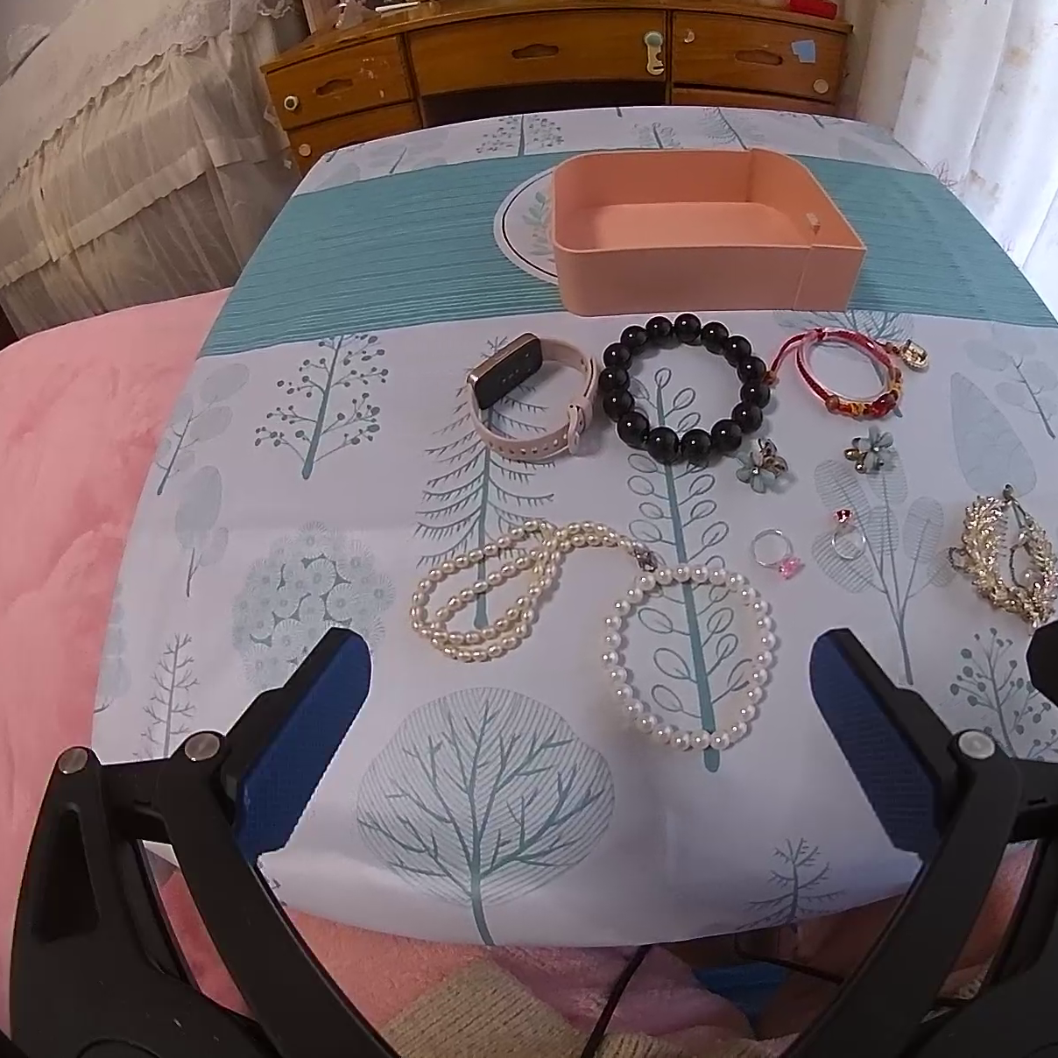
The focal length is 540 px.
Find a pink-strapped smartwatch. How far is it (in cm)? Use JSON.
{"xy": [519, 360], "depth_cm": 26.6}
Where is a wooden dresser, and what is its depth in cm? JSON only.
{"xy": [646, 39], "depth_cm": 74.8}
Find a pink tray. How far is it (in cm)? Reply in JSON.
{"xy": [656, 229], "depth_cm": 35.0}
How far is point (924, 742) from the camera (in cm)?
6.6
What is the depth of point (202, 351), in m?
0.32
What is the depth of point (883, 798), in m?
0.07
